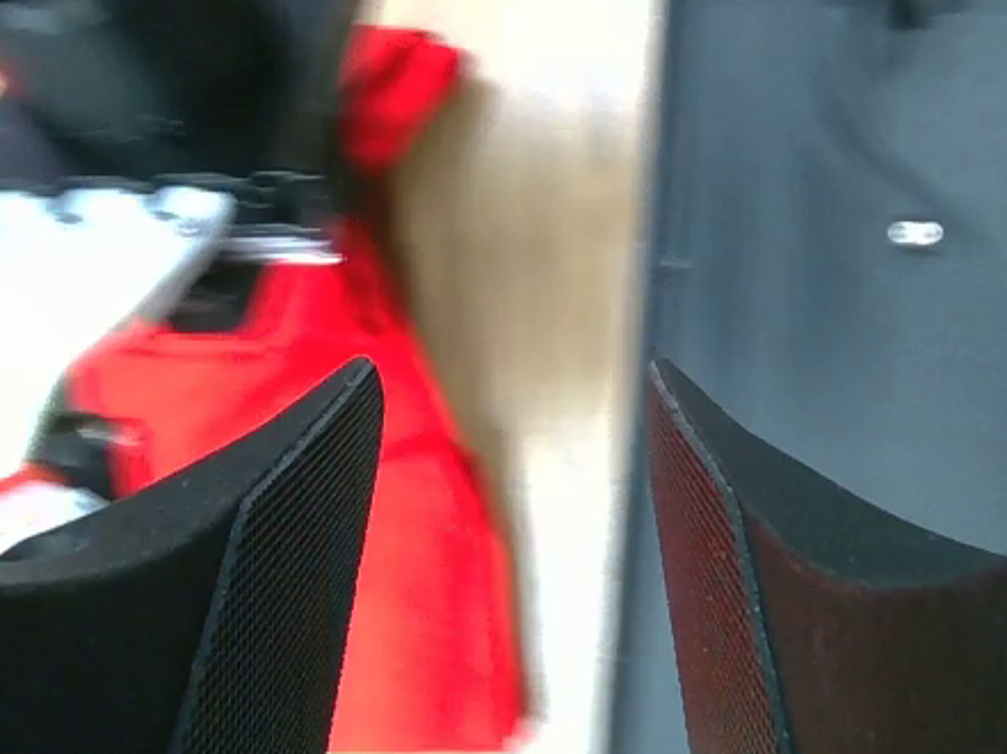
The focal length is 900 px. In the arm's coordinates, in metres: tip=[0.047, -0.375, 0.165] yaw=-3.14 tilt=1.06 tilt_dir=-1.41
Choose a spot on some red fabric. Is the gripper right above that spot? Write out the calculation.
Red fabric: pixel (434, 670)
Going straight down, the gripper lands at: (654, 397)
Error right in the picture ≈ -0.075 m
Error up in the picture ≈ -0.089 m
Picture right, in the arm's axes = (cos(yaw), sin(yaw)) = (cos(-3.14), sin(-3.14)) = (-1.000, -0.002)
Picture up, in the arm's axes = (-sin(yaw), cos(yaw)) = (0.002, -1.000)
Move = error right * picture right + error up * picture up = -0.075 * (-1.000, -0.002) + (-0.089) * (0.002, -1.000) = (0.075, 0.089) m
New position = tip + move = (0.047, -0.375) + (0.075, 0.089) = (0.122, -0.286) m
Length of the move = sqrt(0.075^2 + 0.089^2) = 0.116 m
Lined up (within 0.02 m)? 0.116 >= 0.02, so no
